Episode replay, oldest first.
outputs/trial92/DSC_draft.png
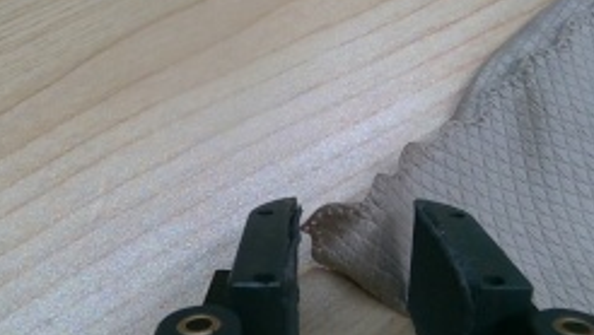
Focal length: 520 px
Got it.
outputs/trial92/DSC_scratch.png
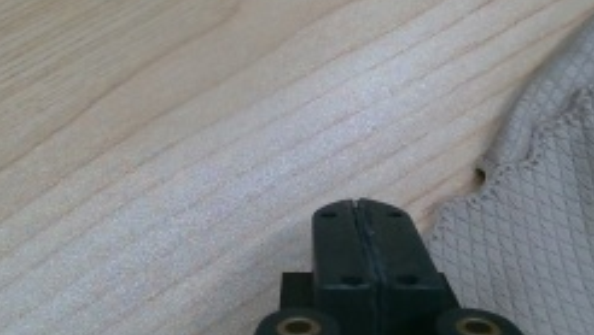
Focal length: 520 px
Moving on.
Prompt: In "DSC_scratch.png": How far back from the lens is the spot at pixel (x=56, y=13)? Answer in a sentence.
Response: The spot at pixel (x=56, y=13) sits about 14 centimeters away.

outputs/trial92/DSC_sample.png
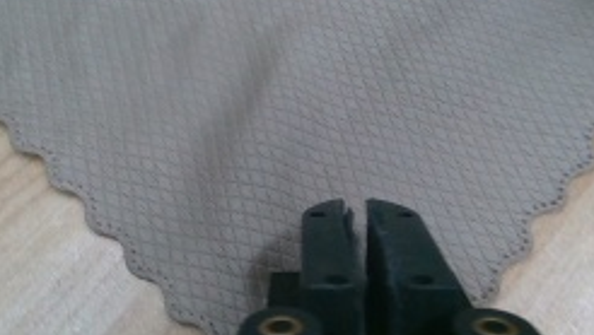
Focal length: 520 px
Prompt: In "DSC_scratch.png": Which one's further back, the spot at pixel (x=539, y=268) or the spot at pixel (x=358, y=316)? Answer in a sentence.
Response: I'd go with the spot at pixel (x=539, y=268).

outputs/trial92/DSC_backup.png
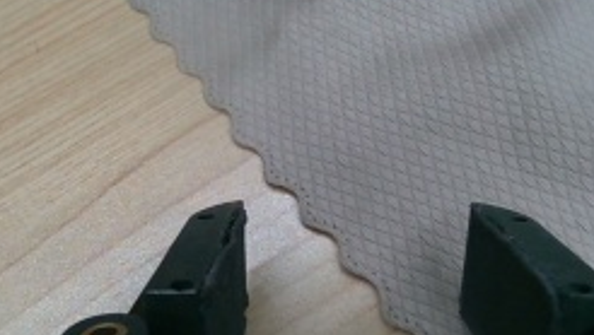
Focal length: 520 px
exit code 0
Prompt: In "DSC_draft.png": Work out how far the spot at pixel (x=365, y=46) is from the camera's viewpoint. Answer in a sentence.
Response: The camera is 14 centimeters from the spot at pixel (x=365, y=46).

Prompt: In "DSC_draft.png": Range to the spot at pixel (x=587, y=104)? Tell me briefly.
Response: 12 centimeters, roughly.

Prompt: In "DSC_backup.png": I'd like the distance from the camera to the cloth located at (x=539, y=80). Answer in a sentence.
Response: That's 13 centimeters.

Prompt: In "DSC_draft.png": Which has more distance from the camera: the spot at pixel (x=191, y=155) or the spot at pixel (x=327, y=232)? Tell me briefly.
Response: Looks like the spot at pixel (x=191, y=155).

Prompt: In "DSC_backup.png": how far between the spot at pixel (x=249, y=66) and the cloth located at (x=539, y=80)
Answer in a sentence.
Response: It's about 7 centimeters.

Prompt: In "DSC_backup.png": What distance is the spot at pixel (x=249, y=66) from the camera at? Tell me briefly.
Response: Looks like 14 centimeters.

